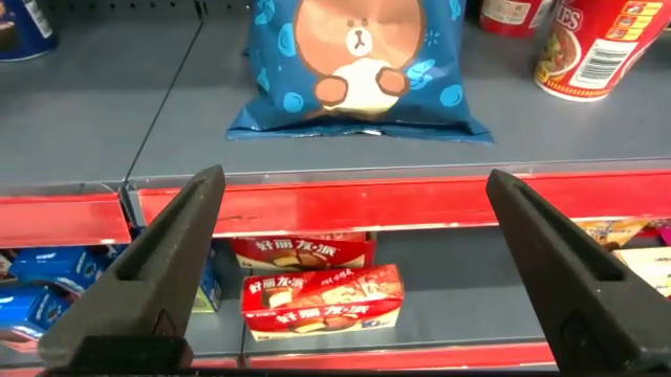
Operator: Let me know the length of the red box near (318, 303). In centimeters, please. Number only.
Robot: 23.3
Operator: Range to the red box near (318, 303) (centimeters)? Number only.
Robot: 49.3
Operator: How much distance separates the camera from the blue bear-print bag near (354, 58) (centimeters)? Number only.
Robot: 23.3
